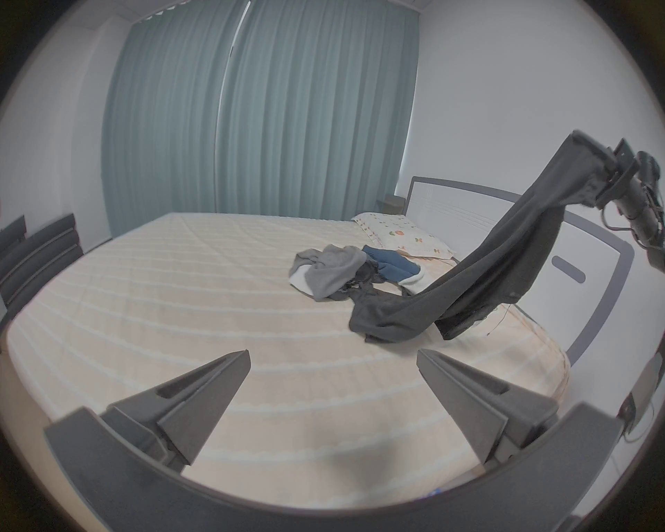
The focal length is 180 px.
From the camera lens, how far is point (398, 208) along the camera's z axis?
146.8 centimetres

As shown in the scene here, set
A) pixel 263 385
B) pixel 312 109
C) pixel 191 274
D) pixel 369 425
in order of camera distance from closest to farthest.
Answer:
pixel 369 425
pixel 263 385
pixel 191 274
pixel 312 109

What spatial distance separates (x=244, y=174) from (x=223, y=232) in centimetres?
83.1

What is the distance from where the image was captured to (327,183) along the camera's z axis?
60.24 inches

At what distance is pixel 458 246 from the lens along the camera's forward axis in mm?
873

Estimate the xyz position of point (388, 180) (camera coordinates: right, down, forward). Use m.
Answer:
(0.556, -0.838, 1.623)

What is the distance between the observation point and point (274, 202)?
1528mm

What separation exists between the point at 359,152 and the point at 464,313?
1.605 meters

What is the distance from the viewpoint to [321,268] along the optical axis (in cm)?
49.6

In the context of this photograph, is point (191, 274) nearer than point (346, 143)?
Yes

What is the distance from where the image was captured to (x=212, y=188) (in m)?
1.361

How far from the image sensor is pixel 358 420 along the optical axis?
22.6 centimetres

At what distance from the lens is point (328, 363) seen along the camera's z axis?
1.054 feet

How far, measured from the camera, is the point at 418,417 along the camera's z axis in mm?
228

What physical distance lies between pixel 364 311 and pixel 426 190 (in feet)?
3.738

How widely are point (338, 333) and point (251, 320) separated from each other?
0.203m

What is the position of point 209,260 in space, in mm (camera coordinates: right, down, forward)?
(-448, -18, 576)

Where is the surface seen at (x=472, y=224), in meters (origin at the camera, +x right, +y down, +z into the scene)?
(0.740, -0.215, 0.776)

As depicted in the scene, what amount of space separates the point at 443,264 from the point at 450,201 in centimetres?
40.7

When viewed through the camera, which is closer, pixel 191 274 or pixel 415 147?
pixel 191 274

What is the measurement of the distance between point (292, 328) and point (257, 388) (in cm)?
15.3

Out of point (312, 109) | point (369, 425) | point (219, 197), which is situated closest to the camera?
point (369, 425)

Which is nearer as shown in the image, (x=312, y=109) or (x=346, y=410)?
(x=346, y=410)
